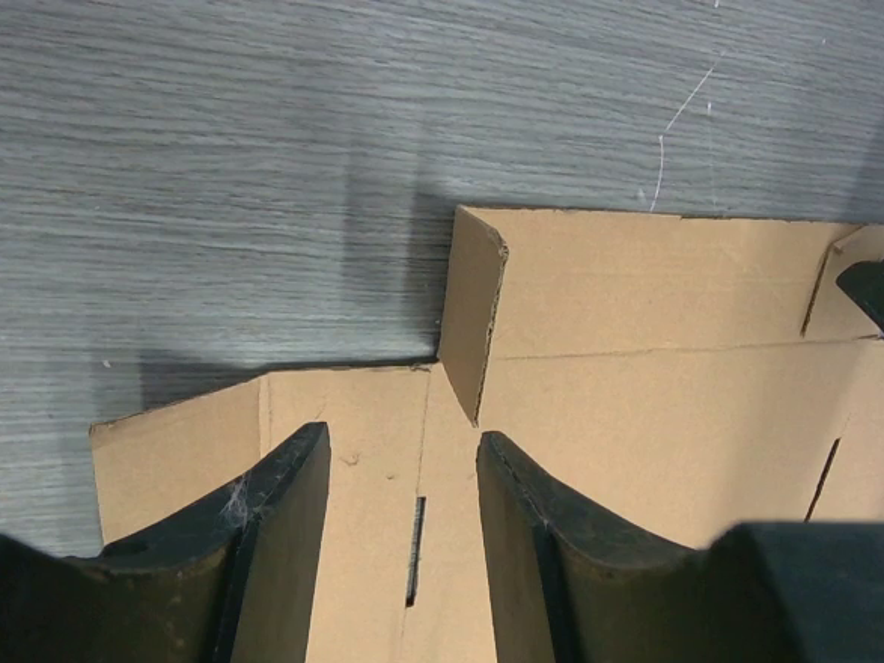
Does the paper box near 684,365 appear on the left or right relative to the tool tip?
Right.

